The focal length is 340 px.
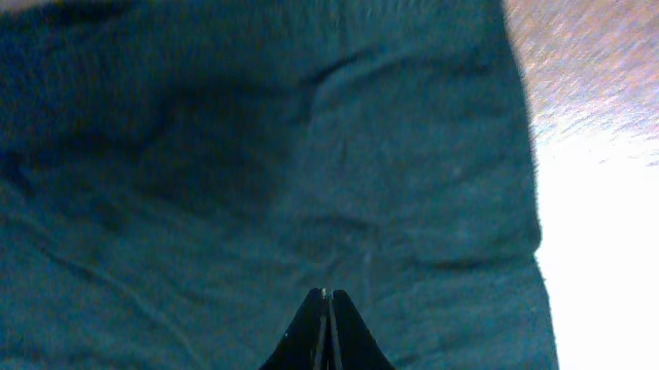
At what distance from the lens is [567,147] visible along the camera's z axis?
0.12 metres

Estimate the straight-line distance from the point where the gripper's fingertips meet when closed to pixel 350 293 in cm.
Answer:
6.1

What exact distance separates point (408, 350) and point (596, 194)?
10.2cm

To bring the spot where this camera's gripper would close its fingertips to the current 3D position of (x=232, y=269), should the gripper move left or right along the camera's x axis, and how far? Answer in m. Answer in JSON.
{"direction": "left", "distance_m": 0.045}

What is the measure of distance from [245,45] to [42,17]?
93 mm

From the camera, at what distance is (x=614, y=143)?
12.1 cm

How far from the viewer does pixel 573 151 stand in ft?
0.41

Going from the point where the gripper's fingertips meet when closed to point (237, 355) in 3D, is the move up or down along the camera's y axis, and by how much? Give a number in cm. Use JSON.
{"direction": "down", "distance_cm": 5.4}

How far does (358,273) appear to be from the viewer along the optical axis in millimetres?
149

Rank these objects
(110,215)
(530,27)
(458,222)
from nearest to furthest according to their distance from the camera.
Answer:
1. (530,27)
2. (458,222)
3. (110,215)

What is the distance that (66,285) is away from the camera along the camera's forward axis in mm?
179

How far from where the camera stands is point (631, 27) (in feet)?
0.37

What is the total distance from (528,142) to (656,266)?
0.232 ft

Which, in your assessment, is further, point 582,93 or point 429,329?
point 429,329

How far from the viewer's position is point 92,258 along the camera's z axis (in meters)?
0.17

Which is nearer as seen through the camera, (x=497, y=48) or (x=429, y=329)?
(x=497, y=48)

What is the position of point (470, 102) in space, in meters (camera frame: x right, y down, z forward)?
(0.054, -0.031, 0.125)

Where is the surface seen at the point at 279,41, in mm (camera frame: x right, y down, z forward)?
(-18, -56, 131)

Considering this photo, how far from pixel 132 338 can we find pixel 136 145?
4.24 inches

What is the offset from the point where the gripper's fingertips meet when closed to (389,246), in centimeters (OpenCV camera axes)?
(2.7, -0.8, 4.9)

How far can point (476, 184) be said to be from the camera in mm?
132

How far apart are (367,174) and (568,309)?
0.334ft

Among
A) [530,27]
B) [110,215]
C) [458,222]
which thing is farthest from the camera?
[110,215]

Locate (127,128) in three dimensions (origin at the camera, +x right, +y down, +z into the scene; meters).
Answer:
(-0.090, -0.025, 0.150)

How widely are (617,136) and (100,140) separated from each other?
21.4 cm

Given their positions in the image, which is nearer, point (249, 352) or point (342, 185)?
point (342, 185)

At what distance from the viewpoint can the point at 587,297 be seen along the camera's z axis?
0.14 meters
